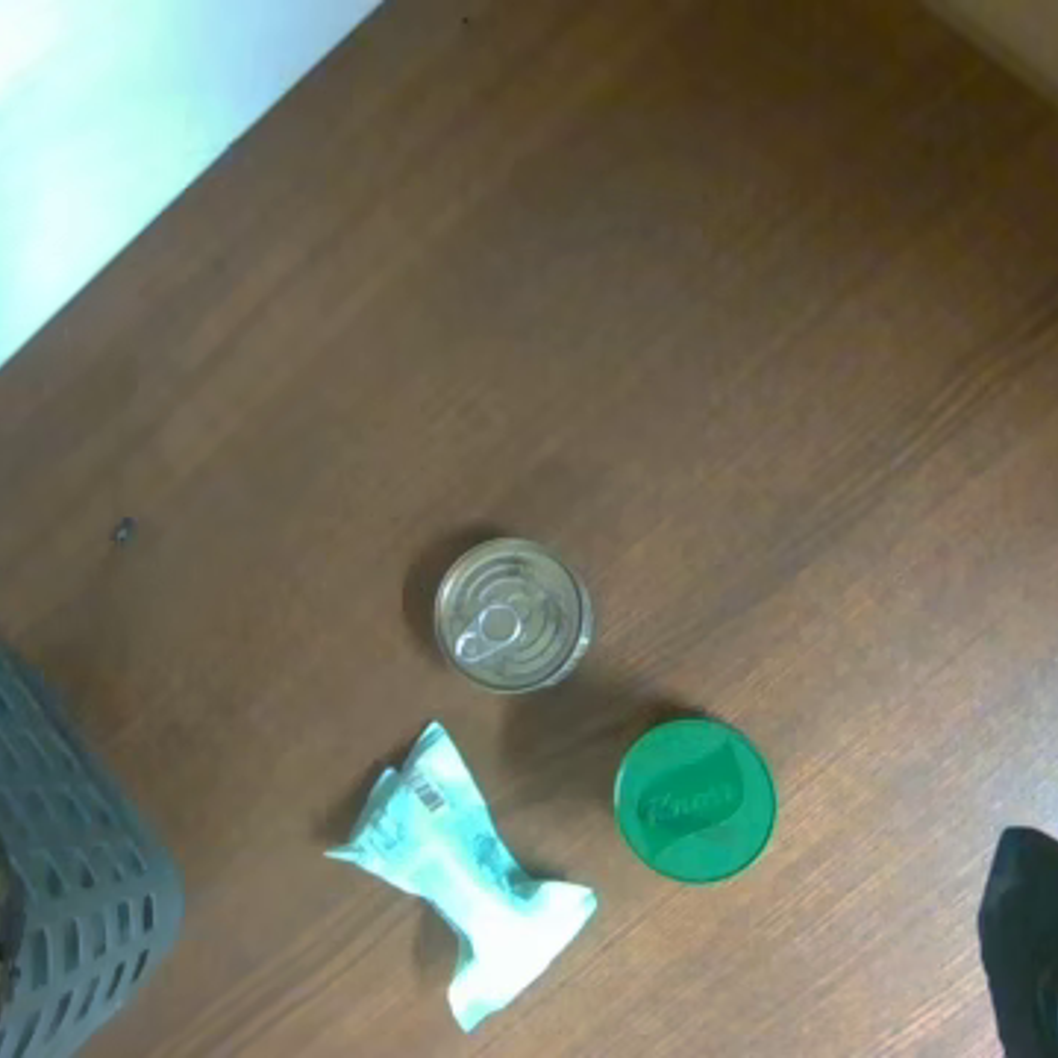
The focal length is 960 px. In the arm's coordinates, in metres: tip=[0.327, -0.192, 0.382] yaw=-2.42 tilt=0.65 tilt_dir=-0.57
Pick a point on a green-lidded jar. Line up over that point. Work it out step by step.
Green-lidded jar: at (695, 792)
Going straight down, the gripper lands at: (666, 752)
Offset right in the image ≈ 0.012 m
Offset up in the image ≈ -0.016 m
Image right, in the arm's axes = (cos(yaw), sin(yaw)) = (cos(-2.42), sin(-2.42)) = (-0.751, -0.661)
Image up, in the arm's axes = (-sin(yaw), cos(yaw)) = (0.661, -0.751)
Move = offset right × image right + offset up × image up = 0.012 × (-0.751, -0.661) + (-0.016) × (0.661, -0.751) = (-0.020, 0.004) m
Goal = tip + move = (0.327, -0.192) + (-0.020, 0.004) = (0.307, -0.188) m
Length of the move = √((-0.020)² + 0.004²) = 0.02040 m
Lined up already (within 0.02 m)? 0.02040 ≥ 0.02, so no
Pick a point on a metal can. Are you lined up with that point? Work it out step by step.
Metal can: at (509, 598)
Going straight down, the gripper lands at: (666, 752)
Offset right in the image ≈ -0.077 m
Offset up in the image ≈ 0.072 m
Image right, in the arm's axes = (cos(yaw), sin(yaw)) = (cos(-2.42), sin(-2.42)) = (-0.751, -0.661)
Image up, in the arm's axes = (-sin(yaw), cos(yaw)) = (0.661, -0.751)
Move = offset right × image right + offset up × image up = -0.077 × (-0.751, -0.661) + 0.072 × (0.661, -0.751) = (0.105, -0.003) m
Goal = tip + move = (0.327, -0.192) + (0.105, -0.003) = (0.432, -0.195) m
Length of the move = √(0.105² + (-0.003)²) = 0.105 m
Lined up (within 0.02 m)? 0.105 ≥ 0.02, so no
